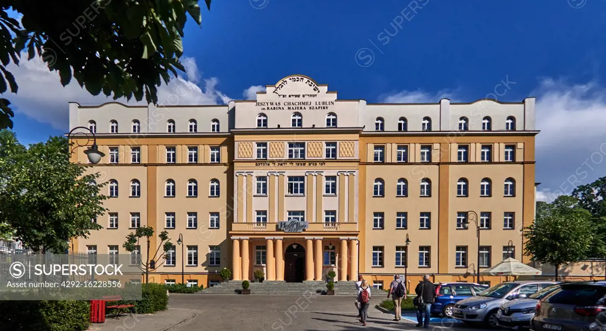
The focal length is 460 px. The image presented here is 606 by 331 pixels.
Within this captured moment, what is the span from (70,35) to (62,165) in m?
13.8

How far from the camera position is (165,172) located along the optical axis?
138ft

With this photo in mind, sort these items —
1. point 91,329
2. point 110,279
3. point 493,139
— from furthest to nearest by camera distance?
point 493,139, point 110,279, point 91,329

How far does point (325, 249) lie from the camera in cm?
4034

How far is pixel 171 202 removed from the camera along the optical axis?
4197 cm

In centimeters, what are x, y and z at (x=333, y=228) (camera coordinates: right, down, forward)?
(259, 532, 3912)

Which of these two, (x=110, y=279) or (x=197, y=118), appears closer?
(x=110, y=279)

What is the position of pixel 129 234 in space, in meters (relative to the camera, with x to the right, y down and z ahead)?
(-15.57, 6.15, 41.34)

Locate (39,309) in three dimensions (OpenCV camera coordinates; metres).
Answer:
(-5.77, 3.16, 10.10)

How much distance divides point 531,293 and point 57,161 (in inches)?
689

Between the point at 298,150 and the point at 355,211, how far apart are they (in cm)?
734

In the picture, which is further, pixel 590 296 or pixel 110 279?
pixel 110 279

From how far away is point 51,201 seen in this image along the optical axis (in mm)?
15656

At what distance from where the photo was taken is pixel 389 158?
1620 inches

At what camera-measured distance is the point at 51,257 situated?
14.6 m

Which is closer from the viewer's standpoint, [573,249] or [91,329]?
[91,329]

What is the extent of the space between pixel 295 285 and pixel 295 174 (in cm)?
940

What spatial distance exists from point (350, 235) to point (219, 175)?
42.5 feet

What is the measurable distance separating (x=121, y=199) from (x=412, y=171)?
1043 inches

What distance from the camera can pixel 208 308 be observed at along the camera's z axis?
76.1 feet

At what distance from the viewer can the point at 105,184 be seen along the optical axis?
18906mm

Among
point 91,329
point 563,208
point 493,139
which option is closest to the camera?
point 91,329

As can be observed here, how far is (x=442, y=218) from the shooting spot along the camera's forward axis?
40219 mm
